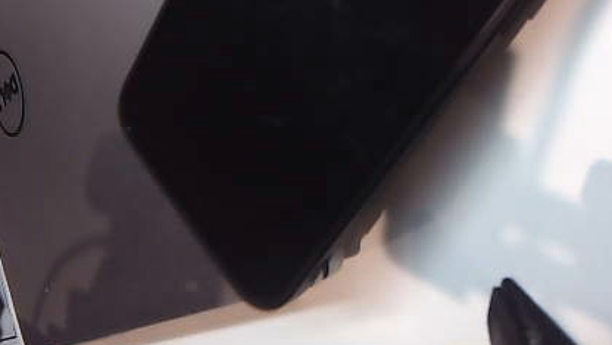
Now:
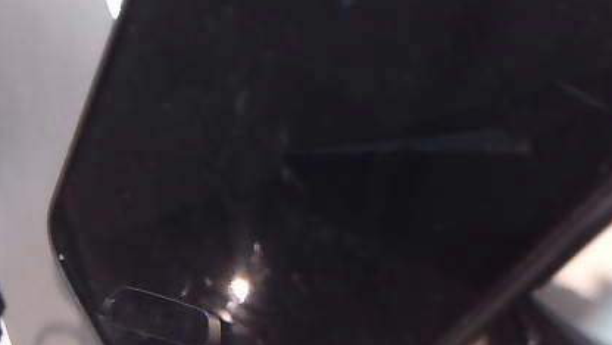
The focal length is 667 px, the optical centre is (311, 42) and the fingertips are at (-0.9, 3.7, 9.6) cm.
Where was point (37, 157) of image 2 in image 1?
[80, 87]
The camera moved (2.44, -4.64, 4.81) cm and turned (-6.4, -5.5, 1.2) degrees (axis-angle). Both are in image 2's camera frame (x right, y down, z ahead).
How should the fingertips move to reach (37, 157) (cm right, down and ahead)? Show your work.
In image 1: (80, 87)
Lens distortion: small
With the camera's turn undone = (80, 87) rotated by (6.4, 5.5, -1.2) degrees = (150, 16)
Disparity in y = 16 - 157 = -141 px
Pixels from centre = 16 - 42 = -26 px
Depth = (focal length * move down - pixels from centre * move ahead) / disparity = (667 * (-4.64) - (-26) * 4.81) / (-141) = (-3094.88 - (-125.06)) / (-141) = -2969.82 / (-141) = 21.1 cm
Right of the camera = (x - centre x) * depth / focal length = (37 - 311) * 21.1 / 667 = -8.7 cm
Down from the camera = (y - centre y) * depth / focal length = (157 - 42) * 21.1 / 667 = 3.6 cm
Offset = (right, down, depth) - fingertips = (-8.7, 3.6, 21.1) - (-0.9, 3.7, 9.6) = (-7.8, -0.1, 11.5) cm
Would the fingertips close on that exact spot? no
